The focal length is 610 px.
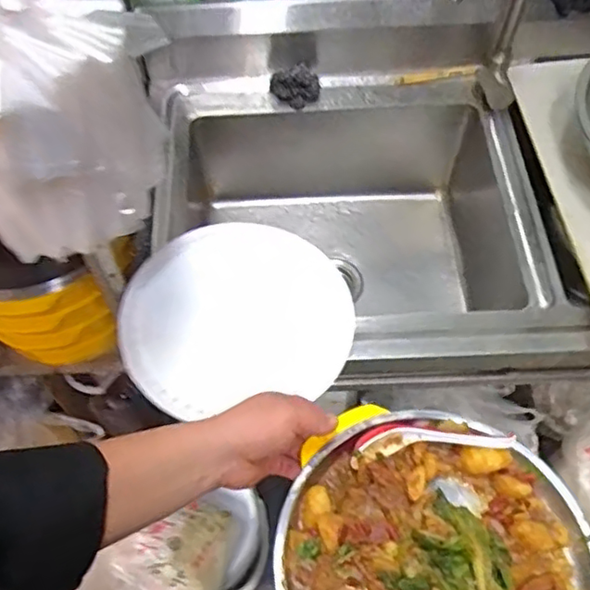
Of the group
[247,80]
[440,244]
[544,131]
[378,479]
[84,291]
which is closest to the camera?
[378,479]

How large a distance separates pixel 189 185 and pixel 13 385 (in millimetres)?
518

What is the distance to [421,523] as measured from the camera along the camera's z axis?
1.881ft

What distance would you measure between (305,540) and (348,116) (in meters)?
0.782

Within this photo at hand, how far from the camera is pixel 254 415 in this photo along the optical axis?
540 millimetres

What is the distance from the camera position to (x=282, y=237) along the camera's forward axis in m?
0.903

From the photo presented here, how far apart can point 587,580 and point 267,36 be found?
91.3 cm

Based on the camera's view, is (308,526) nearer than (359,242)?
Yes

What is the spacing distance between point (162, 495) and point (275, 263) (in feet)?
1.512

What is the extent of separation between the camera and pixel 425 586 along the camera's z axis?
535 millimetres

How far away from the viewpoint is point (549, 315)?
34.58 inches

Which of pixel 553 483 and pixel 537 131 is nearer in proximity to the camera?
pixel 553 483

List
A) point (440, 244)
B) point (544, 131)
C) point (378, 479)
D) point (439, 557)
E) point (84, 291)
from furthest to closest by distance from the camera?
point (440, 244)
point (544, 131)
point (84, 291)
point (378, 479)
point (439, 557)

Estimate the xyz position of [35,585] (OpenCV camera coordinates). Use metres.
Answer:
(-0.206, 0.231, 0.468)

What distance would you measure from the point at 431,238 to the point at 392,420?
2.400 ft

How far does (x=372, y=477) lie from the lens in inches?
23.77

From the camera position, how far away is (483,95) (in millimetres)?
1093

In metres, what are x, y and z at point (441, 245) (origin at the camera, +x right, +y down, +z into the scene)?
(0.308, -0.103, 1.297)

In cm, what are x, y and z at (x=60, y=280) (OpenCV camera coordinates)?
(-33.0, -2.1, 84.0)

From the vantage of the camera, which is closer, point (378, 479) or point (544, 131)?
point (378, 479)

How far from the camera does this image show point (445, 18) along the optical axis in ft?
3.464

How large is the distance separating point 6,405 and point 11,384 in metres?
0.044

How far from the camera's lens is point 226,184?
48.41 inches
